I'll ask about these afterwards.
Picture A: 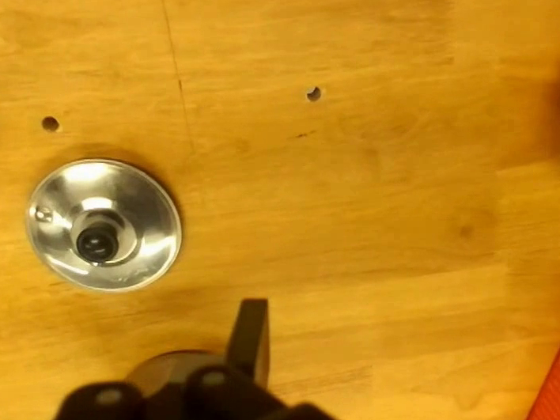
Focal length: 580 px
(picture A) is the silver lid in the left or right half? Left
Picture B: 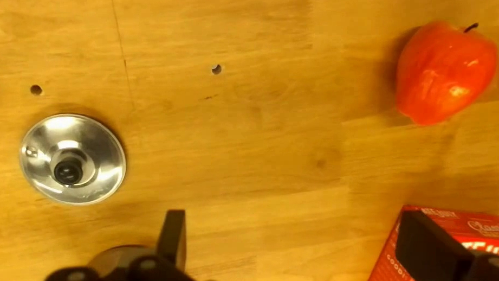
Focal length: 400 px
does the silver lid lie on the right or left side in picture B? Left
